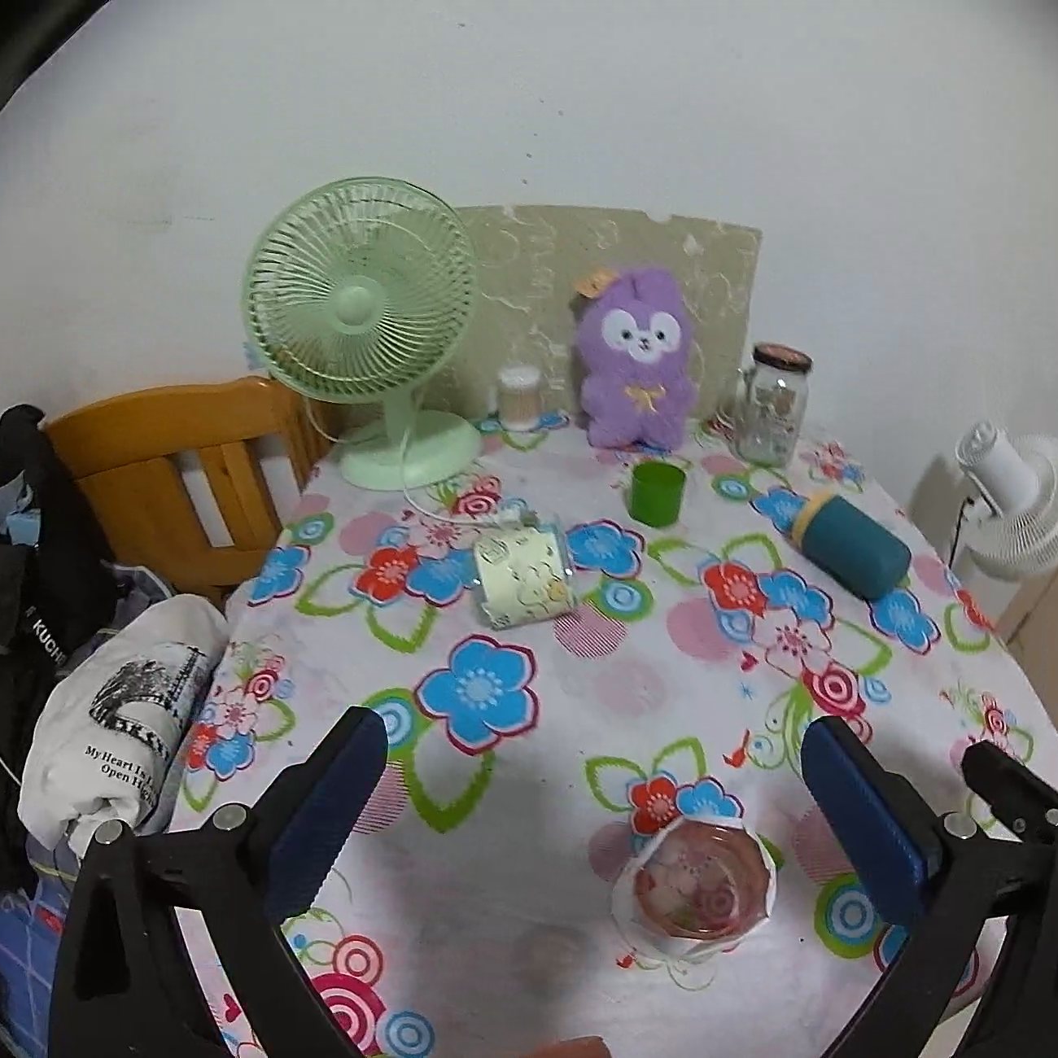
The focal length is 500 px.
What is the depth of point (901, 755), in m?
0.292
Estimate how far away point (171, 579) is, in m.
0.694
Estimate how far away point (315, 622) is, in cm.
36.3
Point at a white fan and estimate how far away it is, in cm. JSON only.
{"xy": [1017, 548], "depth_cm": 60.7}
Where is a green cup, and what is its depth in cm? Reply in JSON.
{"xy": [656, 483], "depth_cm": 49.0}
